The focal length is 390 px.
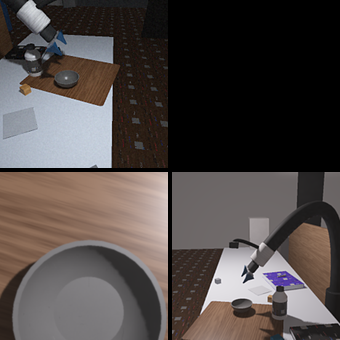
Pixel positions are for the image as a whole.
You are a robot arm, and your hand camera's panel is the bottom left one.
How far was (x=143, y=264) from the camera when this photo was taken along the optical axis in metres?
0.227

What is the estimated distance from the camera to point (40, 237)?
0.259m

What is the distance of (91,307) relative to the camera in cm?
25.4

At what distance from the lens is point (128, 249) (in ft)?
0.851

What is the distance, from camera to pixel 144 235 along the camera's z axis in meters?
0.260

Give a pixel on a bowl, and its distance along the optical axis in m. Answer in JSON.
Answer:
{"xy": [89, 315], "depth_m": 0.253}

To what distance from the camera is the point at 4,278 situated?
258 millimetres
